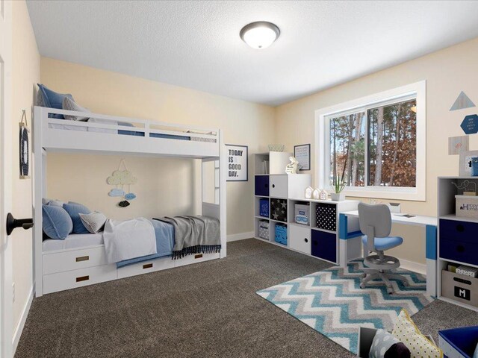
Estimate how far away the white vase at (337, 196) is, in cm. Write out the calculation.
Edges: (330, 197), (345, 197)
Physical size ≈ 19.0 cm
Size in pixels = 345 - 330 = 15 px
Focal length ≈ 270 px
Depth = focal length × physical size / size in pixels = 270 × 19.0 / 15 = 342.0 cm
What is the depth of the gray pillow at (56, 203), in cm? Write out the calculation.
Edges: (47, 201), (63, 204)
Physical size ≈ 16.3 cm
Size in pixels = √((63 - 47)² + (204 - 201)²) = 16 px
Depth = focal length × physical size / size in pixels = 270 × 16.3 / 16 = 275.1 cm
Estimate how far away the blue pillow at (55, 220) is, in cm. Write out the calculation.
Edges: (56, 205), (56, 239)
Physical size ≈ 32.9 cm
Size in pixels = 239 - 205 = 34 px
Depth = focal length × physical size / size in pixels = 270 × 32.9 / 34 = 261.3 cm
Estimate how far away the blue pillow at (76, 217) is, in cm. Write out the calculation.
Edges: (77, 203), (77, 234)
Physical size ≈ 32.3 cm
Size in pixels = 234 - 203 = 31 px
Depth = focal length × physical size / size in pixels = 270 × 32.3 / 31 = 281.3 cm
